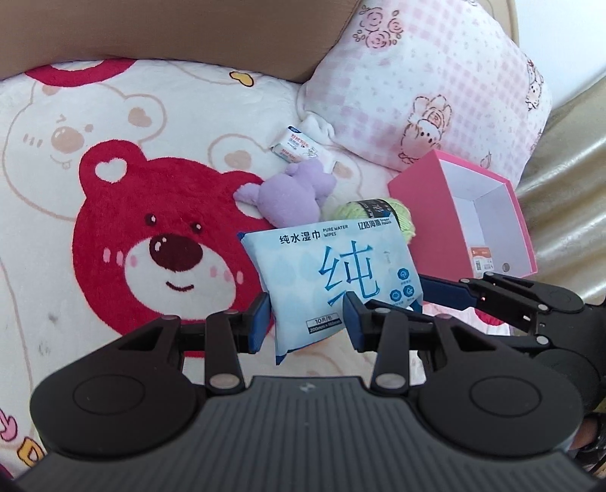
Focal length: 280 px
The depth offset of the pink box seen at (428,211) relative to the point at (141,206) is 11 cm.
The z-distance from the camera to the wipes pack seen at (333,265) is 16 cm.
Relative to the camera, the bear blanket seen at (113,211) sits at a depth of 24 cm.
